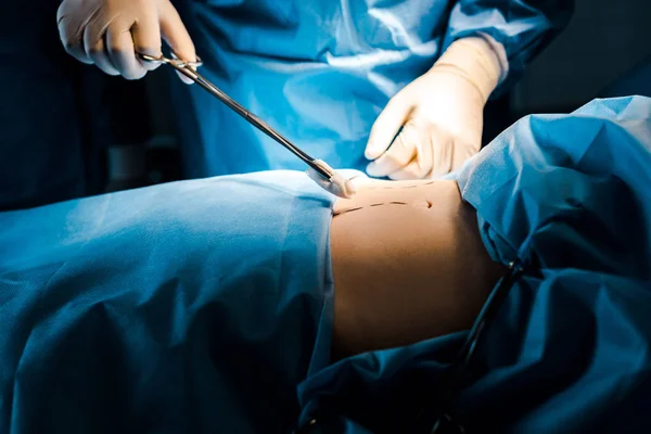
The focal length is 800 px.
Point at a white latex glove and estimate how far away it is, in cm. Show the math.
Location: (436, 115)
Edges: (384, 176), (494, 48)
Span in pixels = sqrt((494 - 384)**2 + (176 - 48)**2) = 169 px
Actual span ~ 18.6 cm
Distance from the camera = focal length * actual span / span in pixels = 800 * 18.6 / 169 = 88.0 cm
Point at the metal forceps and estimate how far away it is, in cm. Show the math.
Location: (314, 164)
Edges: (138, 53), (350, 194)
Span in pixels = sqrt((350 - 138)**2 + (194 - 53)**2) = 255 px
Actual span ~ 21.9 cm
Distance from the camera = focal length * actual span / span in pixels = 800 * 21.9 / 255 = 68.7 cm
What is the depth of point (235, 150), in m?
0.972
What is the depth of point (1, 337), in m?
0.563
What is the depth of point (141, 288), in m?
0.585
